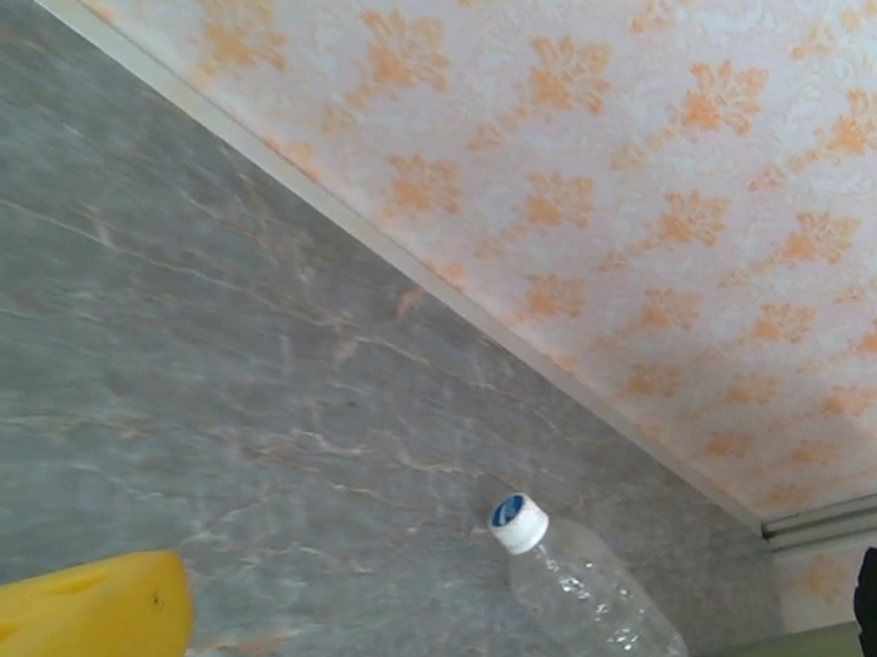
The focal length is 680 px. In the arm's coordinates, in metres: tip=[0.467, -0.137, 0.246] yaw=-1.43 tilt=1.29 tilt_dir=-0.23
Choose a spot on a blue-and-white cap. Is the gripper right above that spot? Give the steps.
Blue-and-white cap: pixel (519, 524)
Spot straight below the gripper: below the picture
Offset right in the picture ≈ 0.217 m
Offset up in the picture ≈ 0.123 m
Picture right, in the arm's axes = (cos(yaw), sin(yaw)) = (cos(-1.43), sin(-1.43)) = (0.140, -0.990)
Picture up, in the arm's axes = (-sin(yaw), cos(yaw)) = (0.990, 0.140)
Move = offset right × picture right + offset up × picture up = 0.217 × (0.140, -0.990) + 0.123 × (0.990, 0.140) = (0.152, -0.198) m
Target = tip + move = (0.467, -0.137) + (0.152, -0.198) = (0.619, -0.335) m
Length of the move = √(0.152² + (-0.198)²) = 0.250 m
Lined up (within 0.02 m)? 0.250 ≥ 0.02, so no
